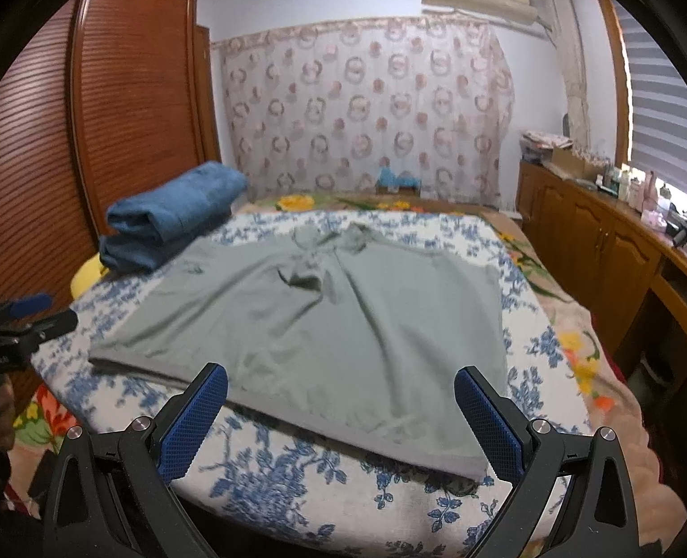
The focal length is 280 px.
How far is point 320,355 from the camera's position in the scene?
0.720ft

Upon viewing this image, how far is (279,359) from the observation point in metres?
0.212

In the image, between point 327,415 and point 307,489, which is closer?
point 307,489

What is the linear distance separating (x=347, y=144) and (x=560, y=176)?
1.541m

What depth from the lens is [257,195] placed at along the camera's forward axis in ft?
7.475

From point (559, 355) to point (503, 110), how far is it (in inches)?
84.56

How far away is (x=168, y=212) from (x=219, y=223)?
0.150 m

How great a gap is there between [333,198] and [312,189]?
77.5 cm

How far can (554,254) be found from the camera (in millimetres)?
1343

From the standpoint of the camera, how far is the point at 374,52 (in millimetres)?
1514

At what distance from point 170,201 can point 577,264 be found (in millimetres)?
1703

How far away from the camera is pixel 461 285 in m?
0.286

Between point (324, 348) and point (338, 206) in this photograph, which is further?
point (338, 206)

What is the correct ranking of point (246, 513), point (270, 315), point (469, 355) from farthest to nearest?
point (270, 315) > point (469, 355) > point (246, 513)

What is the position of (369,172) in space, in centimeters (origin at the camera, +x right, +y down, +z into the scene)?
(20.4, -83.4, 204.6)

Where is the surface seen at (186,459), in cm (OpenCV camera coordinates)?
(-5.1, 5.8, 6.4)

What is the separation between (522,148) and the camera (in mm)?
1659

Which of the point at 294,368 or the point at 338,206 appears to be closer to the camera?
the point at 294,368

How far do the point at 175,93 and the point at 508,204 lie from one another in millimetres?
2384

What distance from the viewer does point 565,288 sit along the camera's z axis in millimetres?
1207

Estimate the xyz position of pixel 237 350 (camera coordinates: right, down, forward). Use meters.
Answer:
(-0.094, 0.063, 0.226)

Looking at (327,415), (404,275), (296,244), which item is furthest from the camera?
(296,244)

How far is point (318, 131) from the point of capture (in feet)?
6.303
